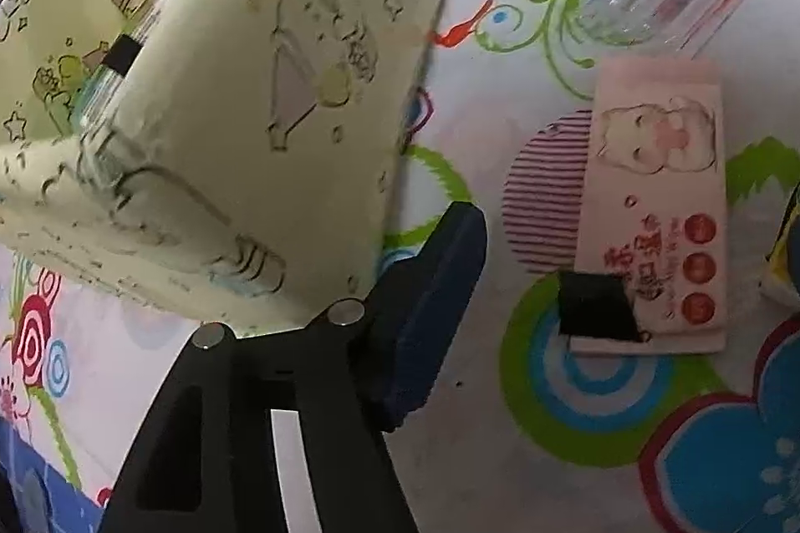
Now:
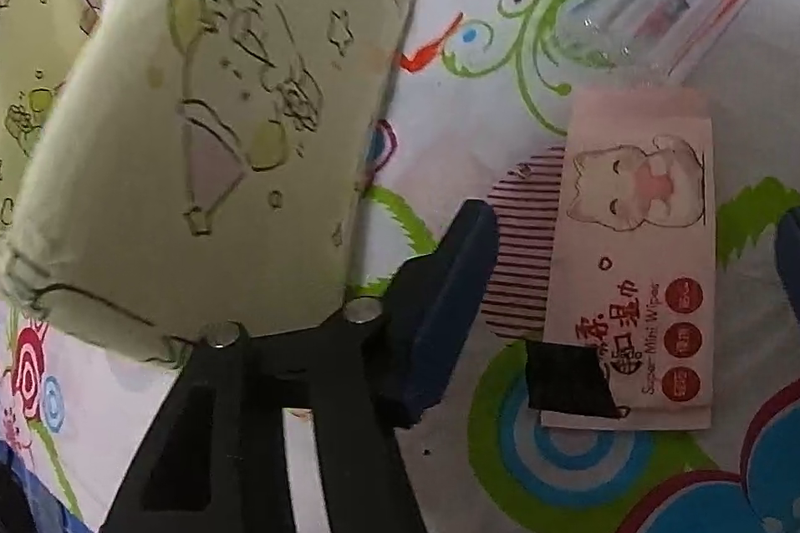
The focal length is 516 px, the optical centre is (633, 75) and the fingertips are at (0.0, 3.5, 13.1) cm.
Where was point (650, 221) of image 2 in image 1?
[669, 166]
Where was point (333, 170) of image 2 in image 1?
[381, 123]
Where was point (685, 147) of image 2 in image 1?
[698, 107]
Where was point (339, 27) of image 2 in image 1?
out of view
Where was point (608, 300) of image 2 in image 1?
[633, 232]
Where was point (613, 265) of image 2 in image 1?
[637, 202]
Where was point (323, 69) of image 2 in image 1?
[379, 30]
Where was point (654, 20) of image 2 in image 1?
[667, 4]
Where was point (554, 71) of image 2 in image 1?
[578, 48]
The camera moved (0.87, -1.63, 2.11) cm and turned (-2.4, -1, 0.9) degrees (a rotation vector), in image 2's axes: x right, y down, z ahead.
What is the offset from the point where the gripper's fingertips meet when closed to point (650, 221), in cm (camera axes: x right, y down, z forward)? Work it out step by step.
In image 1: (669, 166)
Lens distortion: small
Corrected for the turn = (669, 166) rotated by (2.4, 1, -0.9) degrees = (679, 143)
Disparity in y = 143 - 221 = -78 px
Pixels from centre = 143 - 75 = 68 px
Depth = (focal length × move down - pixels from centre × move ahead) / disparity = (516 × (-1.63) - 68 × 2.11) / (-78) = (-841.08 - 143.48) / (-78) = -984.56 / (-78) = 12.6 cm
Right of the camera = (x - centre x) × depth / focal length = (650 - 633) × 12.6 / 516 = 0.4 cm
Down from the camera = (y - centre y) × depth / focal length = (221 - 75) × 12.6 / 516 = 3.6 cm
Offset = (right, down, depth) - fingertips = (0.4, 3.6, 12.6) - (0.0, 3.5, 13.1) = (0.4, 0.1, -0.5) cm
If I closed now, would that point be between the fingertips? yes
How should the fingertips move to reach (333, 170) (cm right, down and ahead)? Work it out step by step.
In image 1: (381, 123)
Lens distortion: too large to triangulate
Depth ≈ 11.8 cm
Right of the camera ≈ -7.9 cm
Down from the camera ≈ 2.5 cm
Offset = (right, down, depth) - fingertips = (-7.9, 2.5, 11.8) - (0.0, 3.5, 13.1) = (-7.9, -1.0, -1.3) cm
If I closed now, would that point be between the fingertips? no
